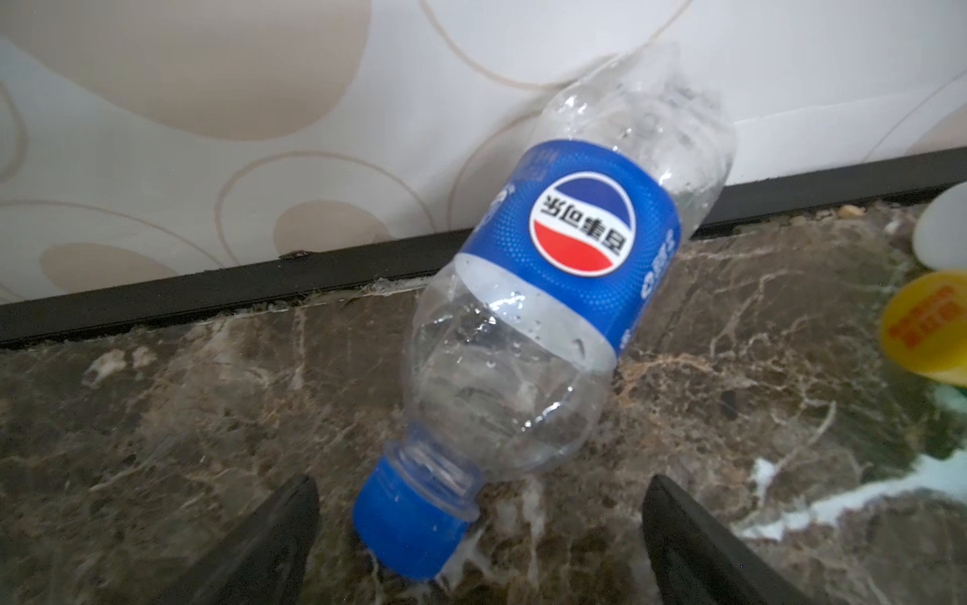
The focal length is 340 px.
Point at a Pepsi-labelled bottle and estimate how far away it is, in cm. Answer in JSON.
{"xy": [529, 313], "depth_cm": 8.4}
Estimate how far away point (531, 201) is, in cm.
9.2
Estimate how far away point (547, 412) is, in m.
0.078
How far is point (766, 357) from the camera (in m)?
0.126
